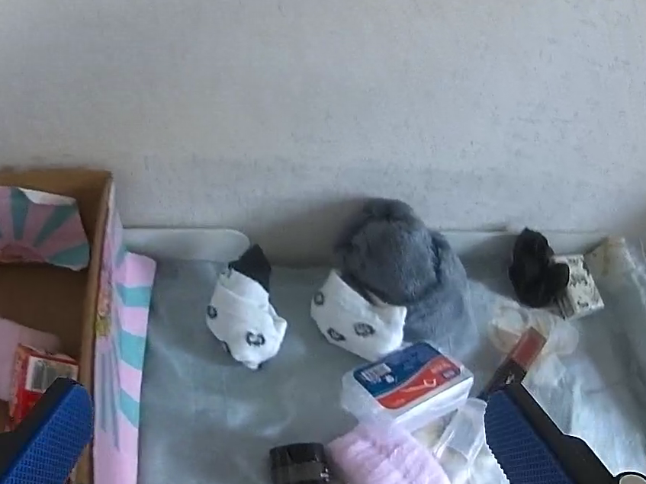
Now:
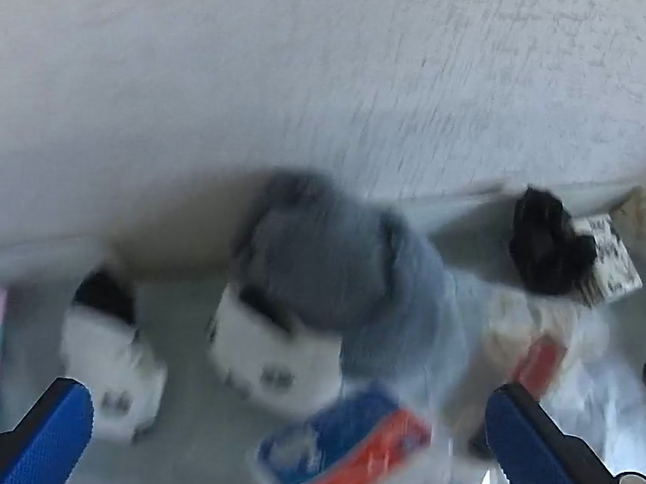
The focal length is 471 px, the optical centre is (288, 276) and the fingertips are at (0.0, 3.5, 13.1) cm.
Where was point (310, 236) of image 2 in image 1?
[397, 240]
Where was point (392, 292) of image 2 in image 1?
[439, 281]
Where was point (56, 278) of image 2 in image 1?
[203, 257]
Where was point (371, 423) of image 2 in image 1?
[423, 361]
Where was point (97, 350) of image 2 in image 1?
[248, 303]
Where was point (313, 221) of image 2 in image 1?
[400, 230]
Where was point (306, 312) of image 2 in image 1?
[383, 292]
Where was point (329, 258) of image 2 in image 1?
[406, 255]
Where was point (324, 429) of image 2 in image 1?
[393, 364]
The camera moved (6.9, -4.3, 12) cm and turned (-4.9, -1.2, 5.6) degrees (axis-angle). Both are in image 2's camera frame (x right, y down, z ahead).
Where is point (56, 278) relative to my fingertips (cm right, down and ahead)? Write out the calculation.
Match in image 1: (203, 257)
Lens distortion: too large to triangulate
Estimated depth ≈ 26.3 cm
Right of the camera ≈ -14.2 cm
Down from the camera ≈ 0.1 cm
From the fingertips = (right, down, depth) − fingertips = (-14.2, 0.1, 26.3) − (0.0, 3.5, 13.1) = (-14.2, -3.4, 13.2) cm
If I closed now, would that point be between the fingertips? no
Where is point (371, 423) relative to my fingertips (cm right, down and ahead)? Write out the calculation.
Match in image 1: (423, 361)
Lens distortion: small
With the camera's turn undone = (423, 361) rotated by (4.9, 1.2, -5.6) degrees = (438, 306)
Parallax in y = 306 − 423 = -117 px
Pixels from centre = 306 − 276 = 30 px
Depth = (focal length × move down − pixels from centre × move ahead) / parallax = (471 × (-4.3) − 30 × 12) / (-117) = (-2025.3 − 360) / (-117) = -2385.3 / (-117) = 20.4 cm
Right of the camera ≈ 3.8 cm
Down from the camera ≈ 6.7 cm
From the fingertips = (right, down, depth) − fingertips = (3.8, 6.7, 20.4) − (0.0, 3.5, 13.1) = (3.8, 3.2, 7.3) cm
If I closed now, would that point be between the fingertips? no
